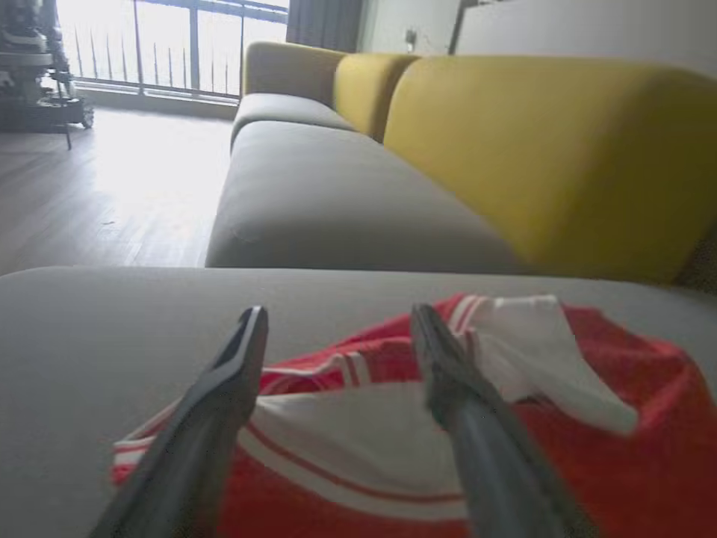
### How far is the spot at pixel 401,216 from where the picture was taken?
~69.1 cm

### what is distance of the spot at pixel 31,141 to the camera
~193.9 cm

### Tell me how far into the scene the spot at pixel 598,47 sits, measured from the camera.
~100.5 cm

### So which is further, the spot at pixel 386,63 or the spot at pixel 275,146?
the spot at pixel 386,63

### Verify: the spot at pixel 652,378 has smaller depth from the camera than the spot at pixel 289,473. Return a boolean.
false

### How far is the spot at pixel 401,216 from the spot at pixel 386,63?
~127.4 cm

